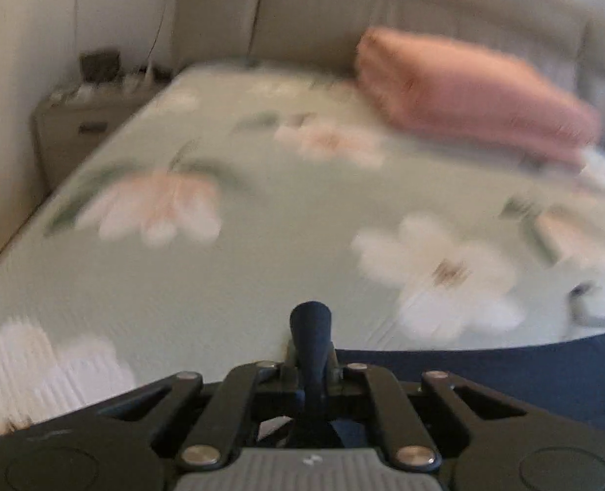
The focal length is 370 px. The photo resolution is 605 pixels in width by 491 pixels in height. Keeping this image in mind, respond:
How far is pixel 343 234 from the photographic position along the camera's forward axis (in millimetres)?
416

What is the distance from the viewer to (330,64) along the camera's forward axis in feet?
3.68

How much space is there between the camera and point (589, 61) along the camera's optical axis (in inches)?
42.89

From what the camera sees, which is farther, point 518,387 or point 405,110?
point 405,110

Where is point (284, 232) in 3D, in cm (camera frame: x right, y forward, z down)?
(-1.9, 40.4, -1.4)

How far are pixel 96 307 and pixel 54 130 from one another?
1.20 metres

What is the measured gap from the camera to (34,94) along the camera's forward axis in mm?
1012

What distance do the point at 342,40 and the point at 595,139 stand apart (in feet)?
2.80

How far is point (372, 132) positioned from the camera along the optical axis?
0.73m

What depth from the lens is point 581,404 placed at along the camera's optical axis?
8.95 inches

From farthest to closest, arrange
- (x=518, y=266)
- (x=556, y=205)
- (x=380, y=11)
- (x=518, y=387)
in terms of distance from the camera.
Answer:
1. (x=380, y=11)
2. (x=556, y=205)
3. (x=518, y=266)
4. (x=518, y=387)

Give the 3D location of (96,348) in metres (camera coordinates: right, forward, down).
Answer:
(-0.163, 0.248, 0.079)

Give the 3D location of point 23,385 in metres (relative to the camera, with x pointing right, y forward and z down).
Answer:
(-0.214, 0.205, 0.104)

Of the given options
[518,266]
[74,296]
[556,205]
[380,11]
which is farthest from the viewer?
[380,11]

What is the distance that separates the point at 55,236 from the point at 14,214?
1.05 m

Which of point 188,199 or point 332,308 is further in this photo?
point 188,199

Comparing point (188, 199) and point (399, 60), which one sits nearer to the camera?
point (188, 199)

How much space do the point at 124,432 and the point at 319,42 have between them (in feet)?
4.11

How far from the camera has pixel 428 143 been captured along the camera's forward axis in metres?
0.74

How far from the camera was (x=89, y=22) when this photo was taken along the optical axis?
1152 mm

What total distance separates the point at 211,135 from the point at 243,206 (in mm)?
250

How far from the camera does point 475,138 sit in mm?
765

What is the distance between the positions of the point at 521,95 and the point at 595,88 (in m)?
0.98
